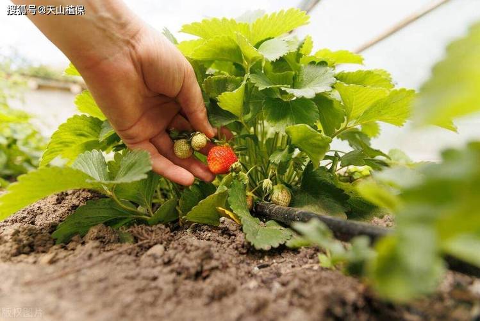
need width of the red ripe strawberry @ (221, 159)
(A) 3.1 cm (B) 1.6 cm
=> A
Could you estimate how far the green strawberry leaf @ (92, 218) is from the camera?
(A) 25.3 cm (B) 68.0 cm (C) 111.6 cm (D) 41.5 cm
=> D
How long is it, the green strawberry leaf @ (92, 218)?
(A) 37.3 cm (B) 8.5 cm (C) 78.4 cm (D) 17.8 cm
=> B
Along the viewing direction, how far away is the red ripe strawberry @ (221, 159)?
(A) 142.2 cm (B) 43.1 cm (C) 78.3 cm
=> B
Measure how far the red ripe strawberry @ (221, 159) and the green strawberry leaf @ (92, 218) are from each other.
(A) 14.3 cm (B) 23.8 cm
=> A
